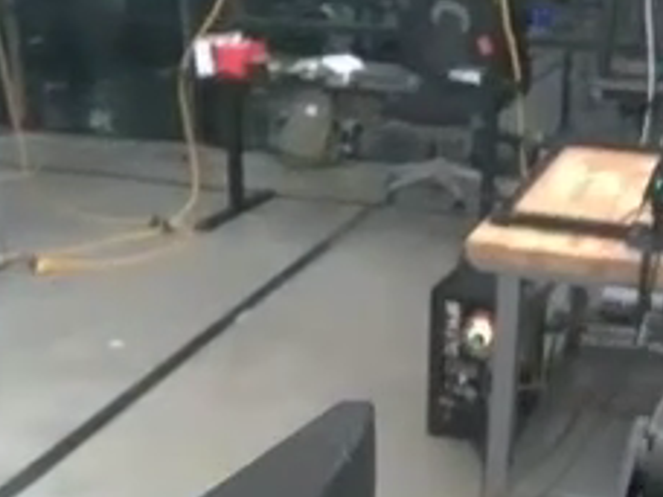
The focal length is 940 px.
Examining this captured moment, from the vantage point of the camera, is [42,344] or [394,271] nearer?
[42,344]

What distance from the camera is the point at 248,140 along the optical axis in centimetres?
564.1

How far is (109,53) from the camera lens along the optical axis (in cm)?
555.2

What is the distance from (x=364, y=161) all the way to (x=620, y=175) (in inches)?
120.94

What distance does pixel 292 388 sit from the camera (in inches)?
129.96

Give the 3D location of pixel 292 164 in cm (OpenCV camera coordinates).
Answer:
(-21.2, -49.7, 571.9)

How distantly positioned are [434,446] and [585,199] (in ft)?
3.16

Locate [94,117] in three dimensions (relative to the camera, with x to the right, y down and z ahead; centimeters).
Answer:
(-133.3, -74.7, 568.6)

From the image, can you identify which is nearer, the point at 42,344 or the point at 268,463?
the point at 268,463

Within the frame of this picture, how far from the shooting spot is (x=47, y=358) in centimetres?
355.5

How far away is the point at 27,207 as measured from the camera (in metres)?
5.22

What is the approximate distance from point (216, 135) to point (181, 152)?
0.26 m

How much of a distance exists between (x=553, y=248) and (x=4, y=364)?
2256 millimetres

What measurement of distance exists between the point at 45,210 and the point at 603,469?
3589mm

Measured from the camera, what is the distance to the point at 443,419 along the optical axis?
287.9 cm

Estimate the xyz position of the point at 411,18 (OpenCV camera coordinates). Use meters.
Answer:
(0.431, -1.197, 4.948)

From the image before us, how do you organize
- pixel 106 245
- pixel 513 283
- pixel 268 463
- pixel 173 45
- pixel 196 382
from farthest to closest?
pixel 173 45 > pixel 106 245 > pixel 196 382 > pixel 513 283 > pixel 268 463

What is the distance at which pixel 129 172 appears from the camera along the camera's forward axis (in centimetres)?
570.4

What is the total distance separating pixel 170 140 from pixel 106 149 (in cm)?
41.3

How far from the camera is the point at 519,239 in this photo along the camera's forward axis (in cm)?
204.3

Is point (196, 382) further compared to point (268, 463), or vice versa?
point (196, 382)

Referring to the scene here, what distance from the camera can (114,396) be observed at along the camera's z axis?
10.733ft

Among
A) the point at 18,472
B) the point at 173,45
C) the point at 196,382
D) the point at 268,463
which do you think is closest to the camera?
the point at 268,463
